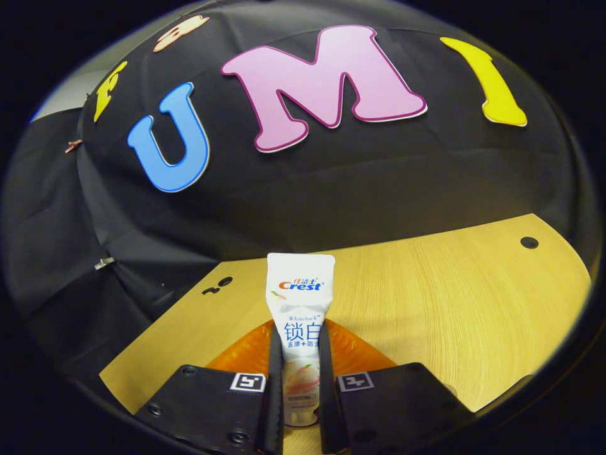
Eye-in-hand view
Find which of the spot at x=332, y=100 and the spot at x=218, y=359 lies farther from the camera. the spot at x=332, y=100
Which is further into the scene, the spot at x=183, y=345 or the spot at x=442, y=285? the spot at x=183, y=345
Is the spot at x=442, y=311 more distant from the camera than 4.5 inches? yes
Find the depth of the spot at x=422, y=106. 10.9 inches
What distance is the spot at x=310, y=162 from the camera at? 16.2 inches
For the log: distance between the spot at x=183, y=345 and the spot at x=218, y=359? 16.3 inches
